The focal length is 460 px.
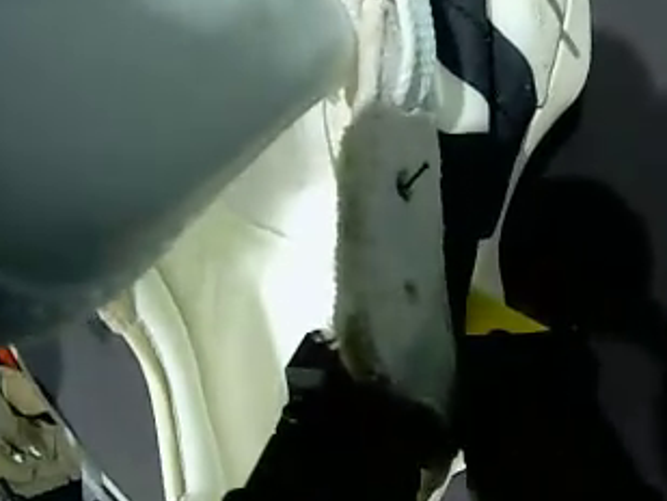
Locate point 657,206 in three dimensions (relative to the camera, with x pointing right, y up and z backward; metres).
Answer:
(0.132, 0.011, -0.156)

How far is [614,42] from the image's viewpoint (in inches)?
6.07

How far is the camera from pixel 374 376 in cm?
7.8

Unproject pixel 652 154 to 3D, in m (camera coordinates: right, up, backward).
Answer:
(0.131, 0.034, -0.154)

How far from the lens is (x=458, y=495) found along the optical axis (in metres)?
0.212

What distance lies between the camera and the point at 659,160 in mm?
153

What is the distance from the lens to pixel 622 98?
0.513 feet

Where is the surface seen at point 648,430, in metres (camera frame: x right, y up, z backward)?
(0.134, -0.096, -0.167)

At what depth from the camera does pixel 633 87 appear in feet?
0.503

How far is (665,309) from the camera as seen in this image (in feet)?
0.521

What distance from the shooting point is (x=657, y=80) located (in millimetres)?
148

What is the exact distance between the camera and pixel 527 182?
0.181m
